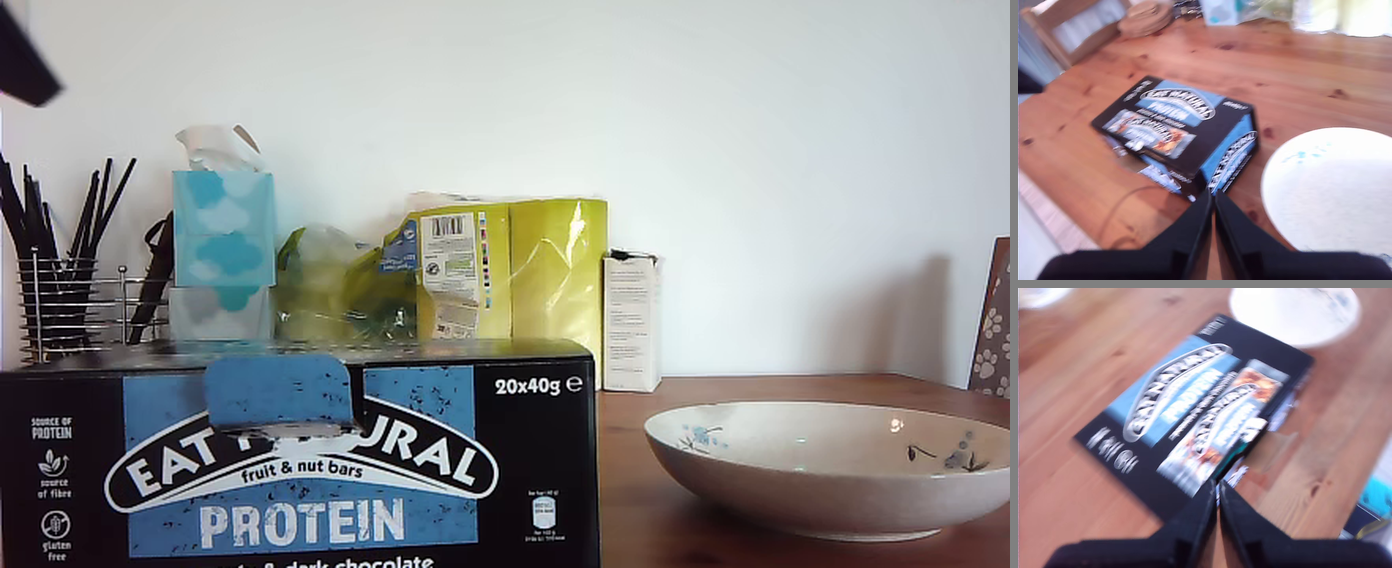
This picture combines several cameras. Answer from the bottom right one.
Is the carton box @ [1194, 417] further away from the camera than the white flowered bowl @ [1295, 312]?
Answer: nope
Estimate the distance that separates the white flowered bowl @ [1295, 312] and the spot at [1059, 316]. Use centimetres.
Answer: about 42.2 centimeters
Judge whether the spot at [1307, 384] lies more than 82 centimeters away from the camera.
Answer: nope
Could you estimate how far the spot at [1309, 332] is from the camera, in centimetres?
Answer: about 42.1 centimeters
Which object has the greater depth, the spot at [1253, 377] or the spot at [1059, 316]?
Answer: the spot at [1059, 316]
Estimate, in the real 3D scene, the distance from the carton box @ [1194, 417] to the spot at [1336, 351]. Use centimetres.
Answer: about 27.9 centimeters
